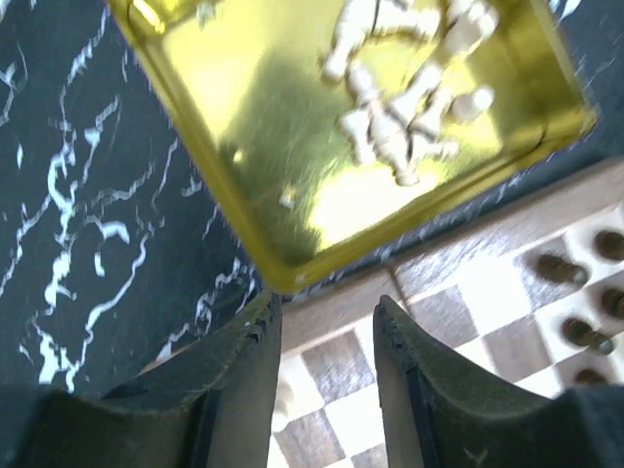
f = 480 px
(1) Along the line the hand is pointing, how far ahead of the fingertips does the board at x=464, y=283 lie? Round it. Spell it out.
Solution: Six centimetres.
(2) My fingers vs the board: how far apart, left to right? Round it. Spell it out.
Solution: Right seven centimetres.
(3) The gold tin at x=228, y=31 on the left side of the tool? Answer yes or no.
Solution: Yes.
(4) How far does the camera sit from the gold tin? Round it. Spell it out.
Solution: Twenty-five centimetres.
